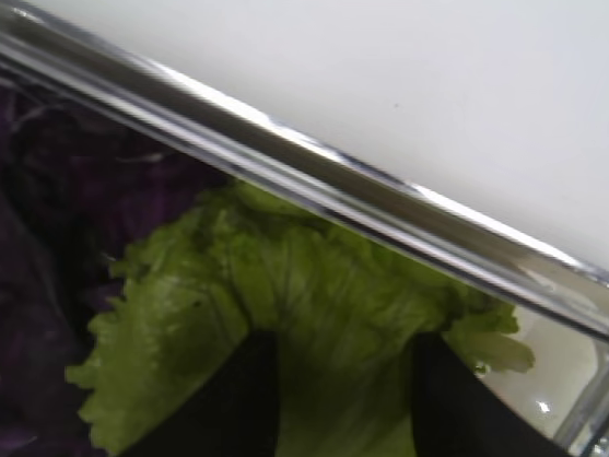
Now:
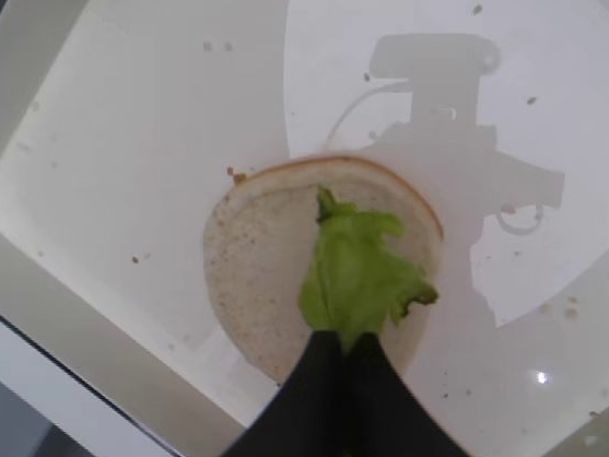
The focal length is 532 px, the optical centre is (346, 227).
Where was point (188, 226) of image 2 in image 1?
out of view
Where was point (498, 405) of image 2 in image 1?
out of view
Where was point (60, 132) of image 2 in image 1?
out of view
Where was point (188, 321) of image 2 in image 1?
out of view
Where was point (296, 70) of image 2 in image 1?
out of view
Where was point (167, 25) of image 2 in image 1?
out of view
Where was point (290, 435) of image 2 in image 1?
on the gripper
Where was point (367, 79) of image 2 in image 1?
out of view
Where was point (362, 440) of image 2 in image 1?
on the gripper
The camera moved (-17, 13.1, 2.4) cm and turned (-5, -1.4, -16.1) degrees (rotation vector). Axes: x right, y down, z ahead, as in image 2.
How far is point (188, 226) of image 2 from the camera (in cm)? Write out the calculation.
Same point in image 1: out of view, so can't triangulate
Estimated depth ≈ 20.4 cm
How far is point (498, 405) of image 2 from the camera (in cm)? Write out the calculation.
Same point in image 1: out of view, so can't triangulate
Estimated depth ≈ 20.5 cm
